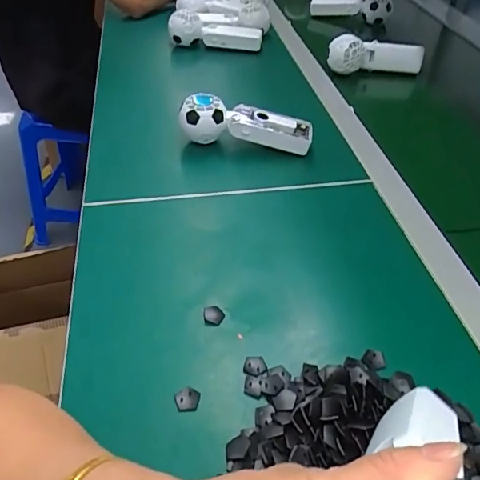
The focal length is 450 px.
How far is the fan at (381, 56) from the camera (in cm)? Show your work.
Endpoints: (328, 53), (424, 53)
True size ≈ 16.8 cm
Size in pixels = 424 - 328 = 96 px
Distance = focal length · true size / size in pixels = 450 · 16.8 / 96 = 78.8 cm
